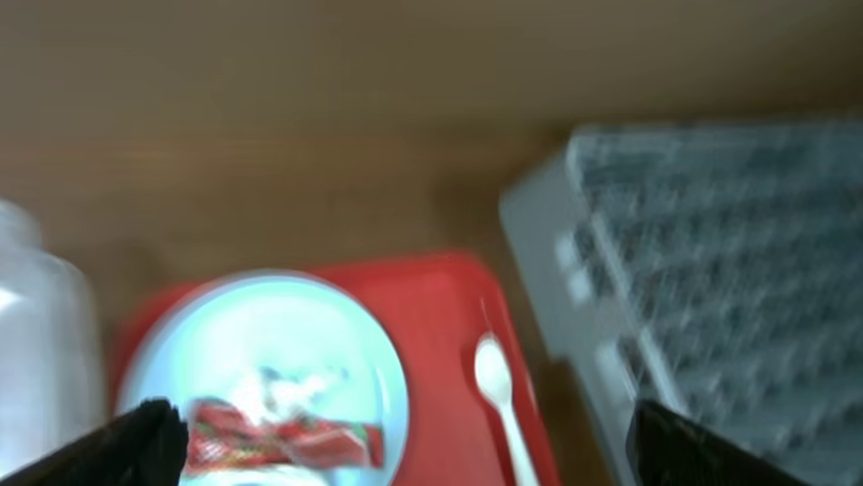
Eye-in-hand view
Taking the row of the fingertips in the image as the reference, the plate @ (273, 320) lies above it.
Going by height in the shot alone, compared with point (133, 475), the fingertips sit higher.
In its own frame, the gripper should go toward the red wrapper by 7 centimeters left and 20 centimeters down.
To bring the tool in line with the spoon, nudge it right.
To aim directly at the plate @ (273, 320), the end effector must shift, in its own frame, down.
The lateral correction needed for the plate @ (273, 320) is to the left.
